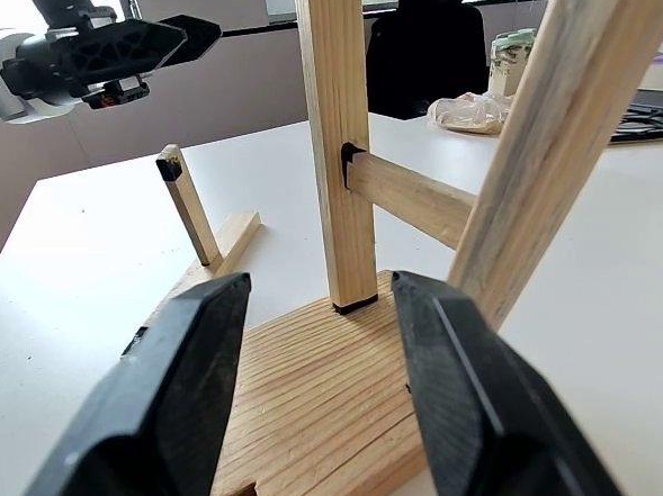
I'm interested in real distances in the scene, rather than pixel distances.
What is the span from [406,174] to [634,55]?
0.10 m

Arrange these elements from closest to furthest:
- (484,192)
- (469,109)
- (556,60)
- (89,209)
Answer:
(556,60) < (484,192) < (89,209) < (469,109)

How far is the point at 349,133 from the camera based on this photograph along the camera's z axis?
0.21m

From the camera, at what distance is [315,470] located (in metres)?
0.17

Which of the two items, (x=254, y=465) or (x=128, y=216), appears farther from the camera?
(x=128, y=216)

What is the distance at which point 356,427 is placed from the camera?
7.09 inches

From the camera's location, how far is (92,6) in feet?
0.78

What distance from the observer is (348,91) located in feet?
0.67

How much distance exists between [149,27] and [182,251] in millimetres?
248

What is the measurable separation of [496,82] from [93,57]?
79.0 cm

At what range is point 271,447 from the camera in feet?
0.58

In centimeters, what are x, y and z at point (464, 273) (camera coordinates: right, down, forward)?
(5.6, 1.1, 14.2)

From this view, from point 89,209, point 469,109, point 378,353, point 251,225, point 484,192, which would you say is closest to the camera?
point 484,192

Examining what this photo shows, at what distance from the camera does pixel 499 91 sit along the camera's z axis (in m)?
0.77

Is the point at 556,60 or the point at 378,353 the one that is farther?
the point at 378,353

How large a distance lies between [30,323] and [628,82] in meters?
0.45

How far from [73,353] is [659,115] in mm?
925

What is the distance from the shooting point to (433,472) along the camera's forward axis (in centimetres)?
7.3

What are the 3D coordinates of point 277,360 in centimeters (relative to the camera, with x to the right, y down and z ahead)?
(-3.6, 7.5, 22.4)

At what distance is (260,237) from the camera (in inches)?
16.16

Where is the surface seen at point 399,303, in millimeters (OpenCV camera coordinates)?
(20, 16, 99)

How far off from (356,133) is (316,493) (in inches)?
7.75
